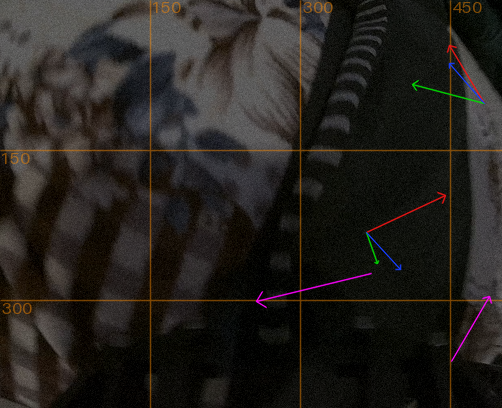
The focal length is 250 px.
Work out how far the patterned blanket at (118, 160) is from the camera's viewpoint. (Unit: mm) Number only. 97
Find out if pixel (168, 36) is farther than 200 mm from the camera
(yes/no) no
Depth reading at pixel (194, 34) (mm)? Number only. 114
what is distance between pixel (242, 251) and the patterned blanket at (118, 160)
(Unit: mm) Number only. 69
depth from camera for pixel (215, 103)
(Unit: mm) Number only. 116
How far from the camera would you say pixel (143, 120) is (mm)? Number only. 102
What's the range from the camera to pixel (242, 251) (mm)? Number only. 114
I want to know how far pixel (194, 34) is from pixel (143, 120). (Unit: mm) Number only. 60
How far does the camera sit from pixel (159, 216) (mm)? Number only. 102
